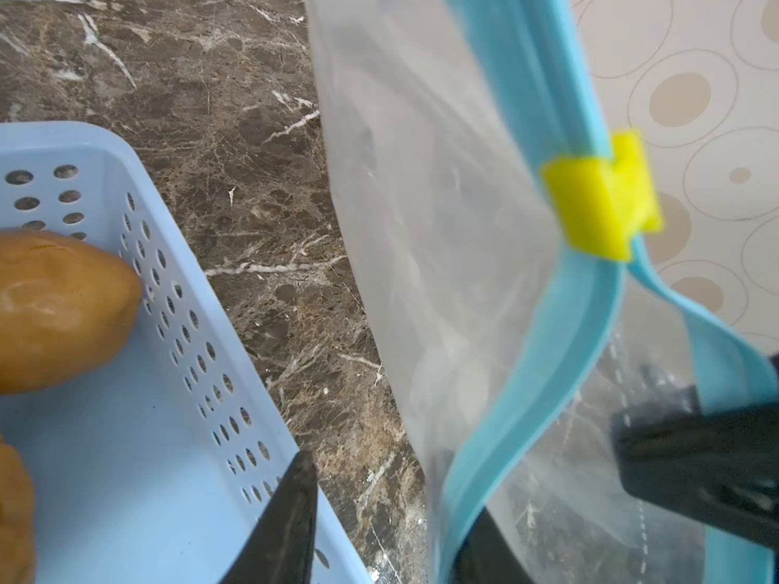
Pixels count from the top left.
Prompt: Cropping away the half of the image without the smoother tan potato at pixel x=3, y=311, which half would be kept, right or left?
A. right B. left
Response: B

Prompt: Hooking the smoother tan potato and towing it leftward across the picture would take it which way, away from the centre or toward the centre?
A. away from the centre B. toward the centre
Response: A

